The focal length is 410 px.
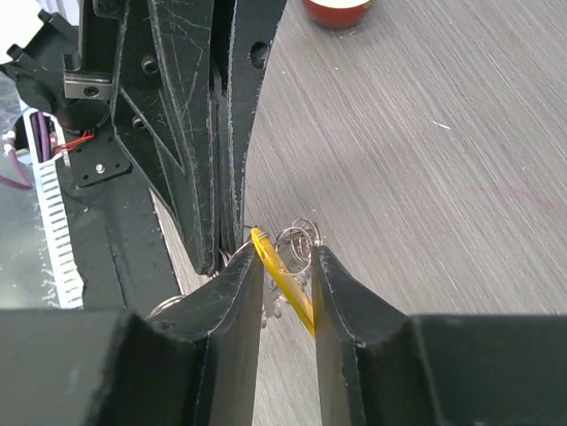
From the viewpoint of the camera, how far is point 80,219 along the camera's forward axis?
48.0 cm

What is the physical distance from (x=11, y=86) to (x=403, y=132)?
52.5cm

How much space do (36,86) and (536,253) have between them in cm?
56.1

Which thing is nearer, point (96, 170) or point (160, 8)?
point (160, 8)

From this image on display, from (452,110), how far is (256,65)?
44.3cm

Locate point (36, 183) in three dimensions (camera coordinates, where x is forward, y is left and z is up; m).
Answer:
(0.499, 0.303, 0.037)

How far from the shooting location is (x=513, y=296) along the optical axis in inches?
17.04

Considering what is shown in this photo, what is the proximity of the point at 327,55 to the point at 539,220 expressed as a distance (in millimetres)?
341

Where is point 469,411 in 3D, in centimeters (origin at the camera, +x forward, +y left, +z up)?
(3.0, -1.4, -1.5)

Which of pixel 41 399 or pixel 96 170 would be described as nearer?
pixel 41 399

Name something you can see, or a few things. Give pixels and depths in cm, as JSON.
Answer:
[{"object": "yellow-headed key", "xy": [291, 288], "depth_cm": 14.6}]

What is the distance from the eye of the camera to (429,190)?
0.478 metres

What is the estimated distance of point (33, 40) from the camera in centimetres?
38.2

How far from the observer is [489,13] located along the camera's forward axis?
22.27 inches

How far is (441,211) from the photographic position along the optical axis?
468 mm

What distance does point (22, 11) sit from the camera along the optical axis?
0.371 m

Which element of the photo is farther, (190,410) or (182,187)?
(182,187)

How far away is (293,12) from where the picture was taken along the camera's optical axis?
57.7 centimetres
